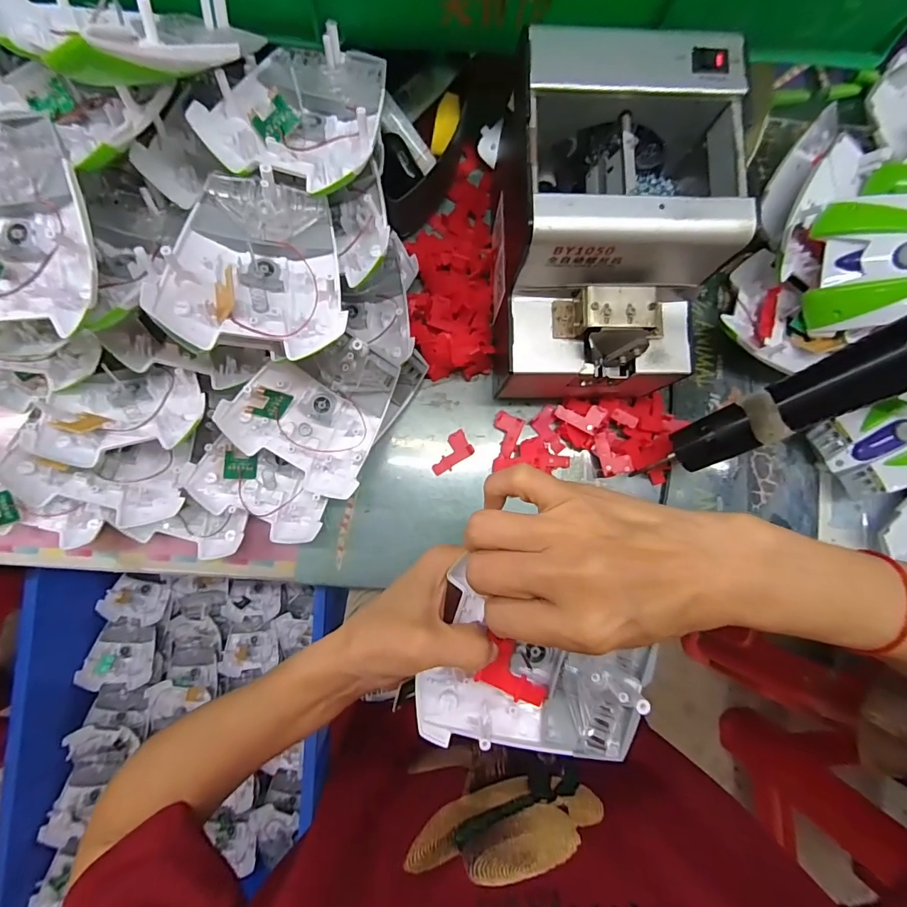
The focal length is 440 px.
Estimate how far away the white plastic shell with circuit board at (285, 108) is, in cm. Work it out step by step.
Edge pixels: (224, 166), (385, 63)
Real size ≈ 11.2 cm
Size in the image = sqrt((385 - 224)^2 + (166 - 63)^2) = 191 px
Distance from the camera = focal length * real size / size in the image = 440 * 11.2 / 191 = 25.8 cm
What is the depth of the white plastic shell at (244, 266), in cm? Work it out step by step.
Edge pixels: (142, 283), (340, 283)
Real size ≈ 11.5 cm
Size in the image = 340 - 142 = 198 px
Distance from the camera = focal length * real size / size in the image = 440 * 11.5 / 198 = 25.6 cm
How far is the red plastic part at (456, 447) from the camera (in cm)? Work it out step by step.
Edge pixels: (431, 469), (469, 442)
Real size ≈ 3.8 cm
Size in the image = sqrt((469 - 431)^2 + (469 - 442)^2) = 47 px
Distance from the camera = focal length * real size / size in the image = 440 * 3.8 / 47 = 35.6 cm
